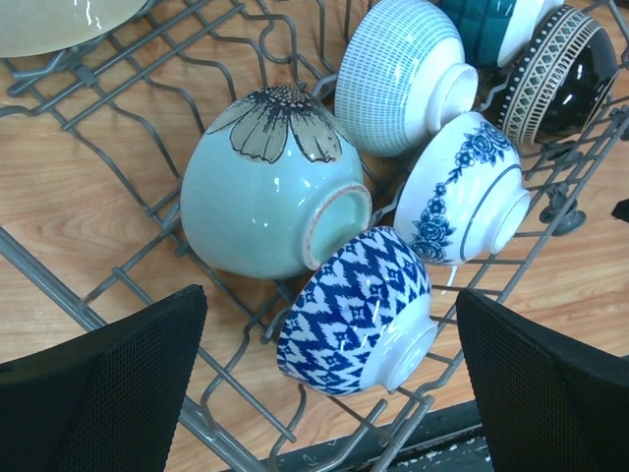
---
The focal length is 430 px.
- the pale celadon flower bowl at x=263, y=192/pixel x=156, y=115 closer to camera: the pale celadon flower bowl at x=263, y=192
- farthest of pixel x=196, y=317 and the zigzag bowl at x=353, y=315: the zigzag bowl at x=353, y=315
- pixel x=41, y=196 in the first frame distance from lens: 256 mm
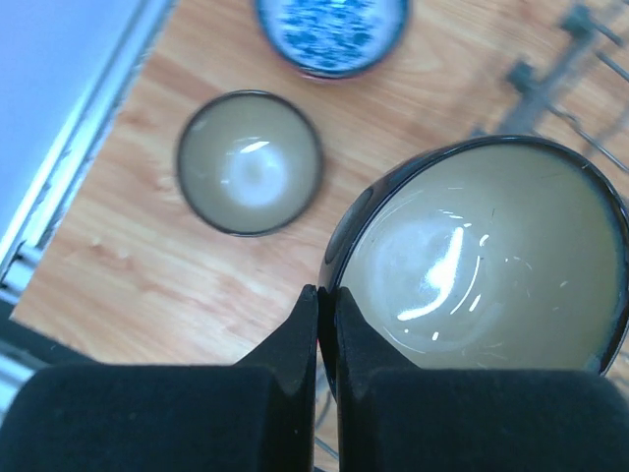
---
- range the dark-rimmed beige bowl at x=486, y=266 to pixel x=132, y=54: 381 mm
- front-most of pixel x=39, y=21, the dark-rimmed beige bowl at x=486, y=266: the dark-rimmed beige bowl at x=486, y=266
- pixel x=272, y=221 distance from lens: 349 mm
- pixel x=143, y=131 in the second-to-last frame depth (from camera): 280 mm
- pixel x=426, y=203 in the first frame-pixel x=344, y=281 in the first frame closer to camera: pixel x=344, y=281 in the first frame
